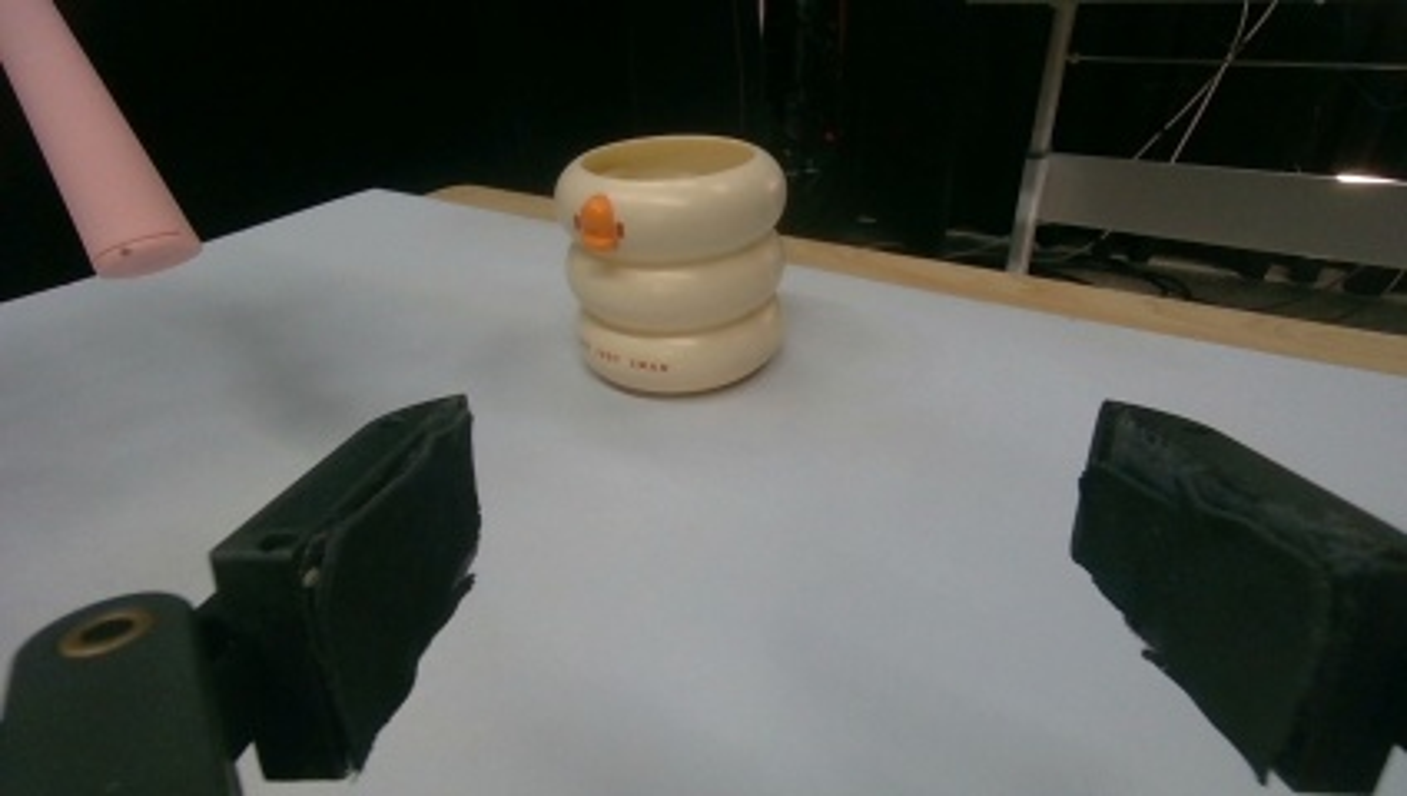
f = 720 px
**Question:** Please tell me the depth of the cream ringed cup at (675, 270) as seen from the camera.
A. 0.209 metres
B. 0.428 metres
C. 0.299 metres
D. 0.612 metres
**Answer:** C.

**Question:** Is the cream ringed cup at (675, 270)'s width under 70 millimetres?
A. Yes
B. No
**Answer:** B.

